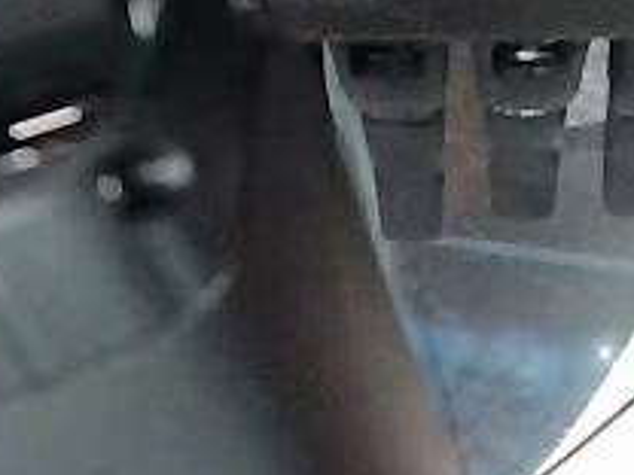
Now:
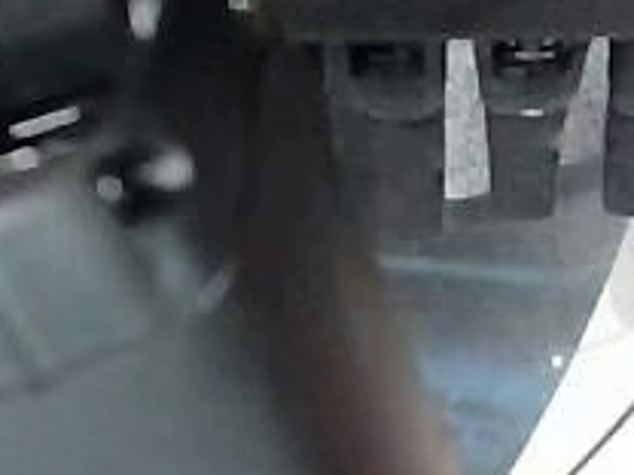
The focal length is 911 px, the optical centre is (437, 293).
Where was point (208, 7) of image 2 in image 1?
on the gripper
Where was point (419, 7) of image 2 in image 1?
on the gripper
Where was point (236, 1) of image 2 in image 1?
on the gripper
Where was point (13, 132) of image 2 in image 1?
on the gripper
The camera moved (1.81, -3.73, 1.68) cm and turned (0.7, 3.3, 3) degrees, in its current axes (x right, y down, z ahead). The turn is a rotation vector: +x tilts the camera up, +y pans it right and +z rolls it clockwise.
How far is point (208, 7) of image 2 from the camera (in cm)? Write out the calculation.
Same point in image 1: it moves with the camera, so can't triangulate
Estimated depth ≈ 5.7 cm
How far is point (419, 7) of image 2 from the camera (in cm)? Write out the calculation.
Same point in image 1: it moves with the camera, so can't triangulate
Estimated depth ≈ 7.4 cm
